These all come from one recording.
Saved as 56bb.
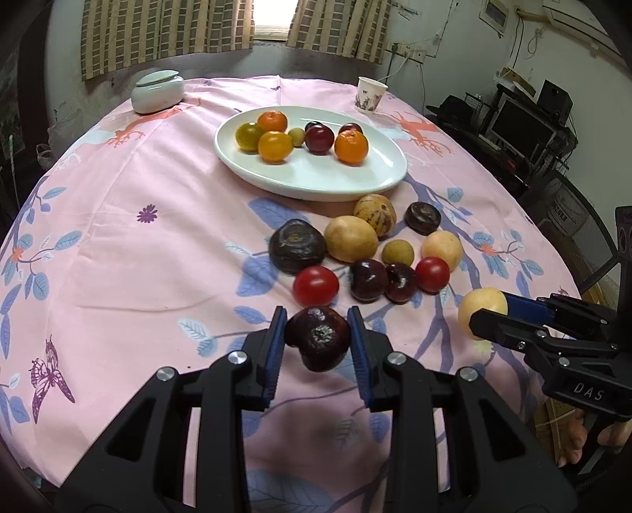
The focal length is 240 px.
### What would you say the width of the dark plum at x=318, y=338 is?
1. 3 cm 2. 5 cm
1

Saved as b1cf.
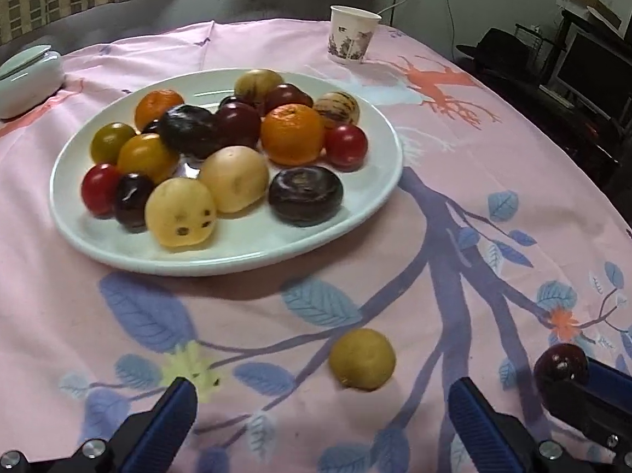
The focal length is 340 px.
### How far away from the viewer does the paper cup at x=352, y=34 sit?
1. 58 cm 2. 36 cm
2

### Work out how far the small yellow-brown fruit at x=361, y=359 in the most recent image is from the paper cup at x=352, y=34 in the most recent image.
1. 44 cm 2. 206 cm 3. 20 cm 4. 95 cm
1

